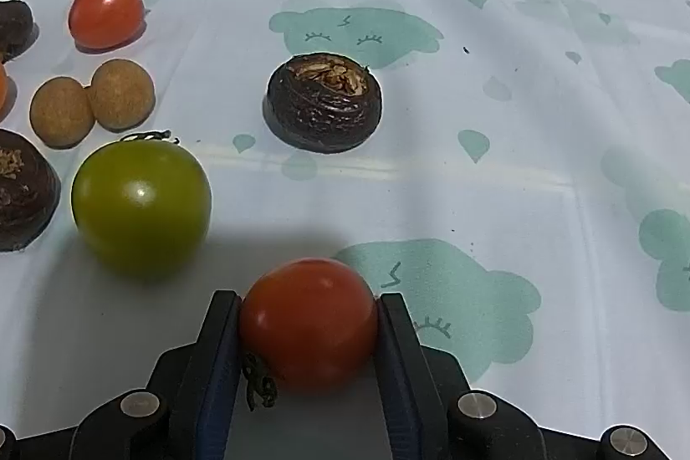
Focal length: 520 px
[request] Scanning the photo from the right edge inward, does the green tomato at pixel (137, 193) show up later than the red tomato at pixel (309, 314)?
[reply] yes
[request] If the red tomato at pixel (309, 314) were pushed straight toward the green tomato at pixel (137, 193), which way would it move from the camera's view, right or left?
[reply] left
